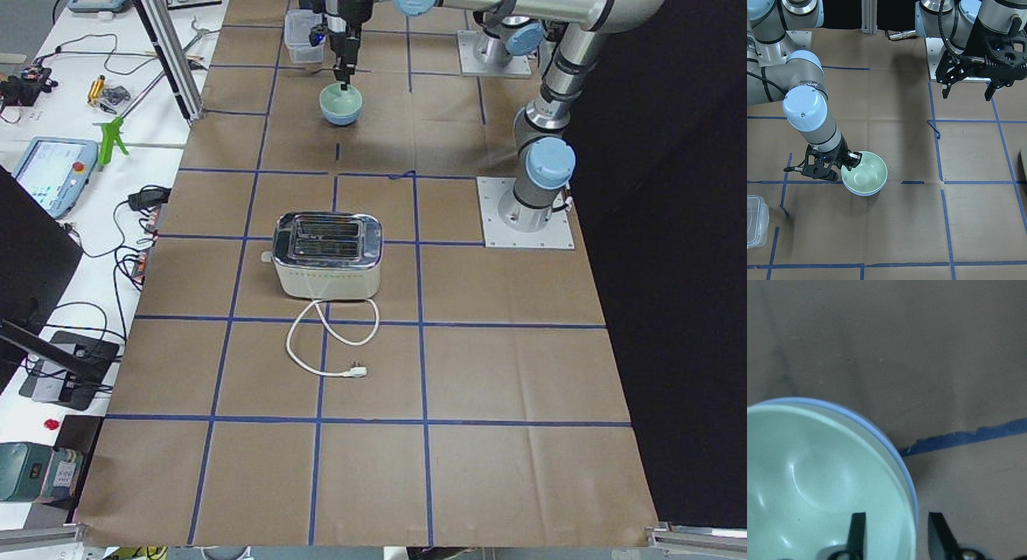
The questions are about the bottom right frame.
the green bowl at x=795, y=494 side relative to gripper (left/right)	left
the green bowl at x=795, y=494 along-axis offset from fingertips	0.064 metres
